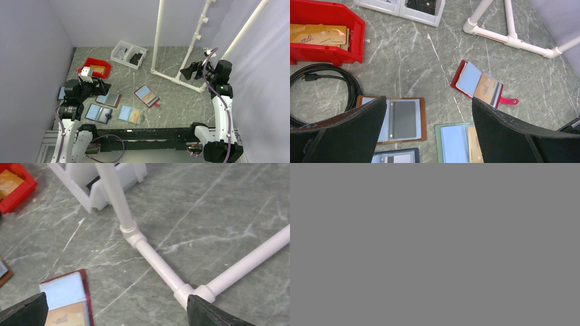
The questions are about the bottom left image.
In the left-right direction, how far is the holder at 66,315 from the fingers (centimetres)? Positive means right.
-10.7
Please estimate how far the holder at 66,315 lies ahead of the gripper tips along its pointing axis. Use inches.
5.8
